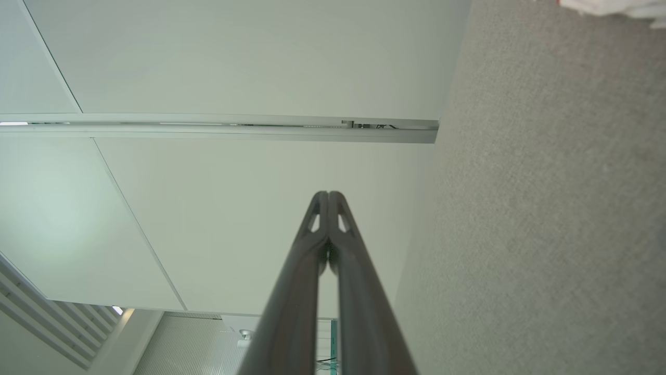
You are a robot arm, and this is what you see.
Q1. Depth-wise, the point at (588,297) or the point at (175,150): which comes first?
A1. The point at (588,297).

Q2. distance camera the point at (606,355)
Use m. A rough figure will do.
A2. 0.12 m.

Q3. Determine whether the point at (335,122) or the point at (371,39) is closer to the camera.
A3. The point at (371,39).

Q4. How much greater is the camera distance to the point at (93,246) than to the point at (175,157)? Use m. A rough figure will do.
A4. 0.22 m.

